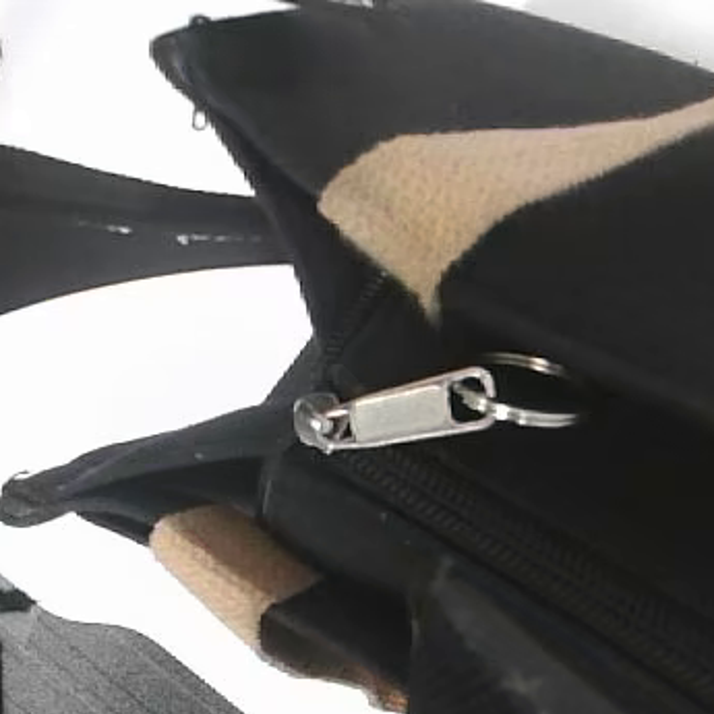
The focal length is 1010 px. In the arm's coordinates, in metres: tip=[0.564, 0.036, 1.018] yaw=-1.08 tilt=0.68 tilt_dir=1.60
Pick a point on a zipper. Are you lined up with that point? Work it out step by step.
Zipper: pixel (545, 566)
Spot straight below the gripper: (397, 574)
Offset right in the image ≈ 0.022 m
Offset up in the image ≈ 0.004 m
Image right, in the arm's axes = (cos(yaw), sin(yaw)) = (cos(-1.08), sin(-1.08)) = (0.471, -0.882)
Image up, in the arm's axes = (-sin(yaw), cos(yaw)) = (0.882, 0.471)
Move = offset right × image right + offset up × image up = 0.022 × (0.471, -0.882) + 0.004 × (0.882, 0.471) = (0.014, -0.018) m
Target = tip + move = (0.564, 0.036) + (0.014, -0.018) = (0.578, 0.018) m
Length of the move = √(0.014² + (-0.018)²) = 0.023 m
Lined up (within 0.02 m)? 0.023 ≥ 0.02, so no
